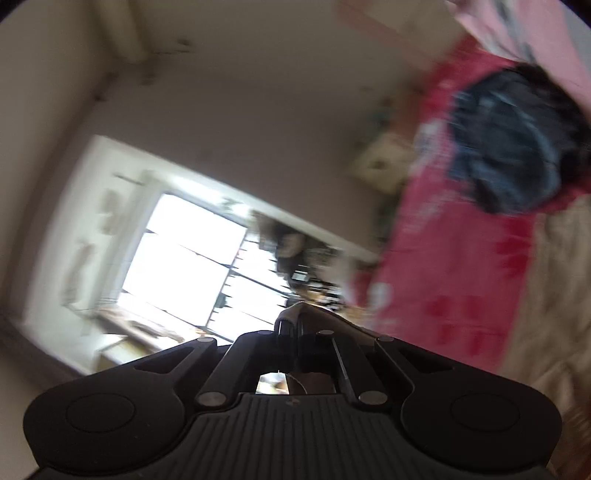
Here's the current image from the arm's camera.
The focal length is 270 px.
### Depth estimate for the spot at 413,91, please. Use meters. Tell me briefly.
Depth: 1.11 m.

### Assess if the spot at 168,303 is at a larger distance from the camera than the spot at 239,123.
Yep

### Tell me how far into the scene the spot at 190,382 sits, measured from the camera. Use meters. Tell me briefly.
The depth is 0.06 m.

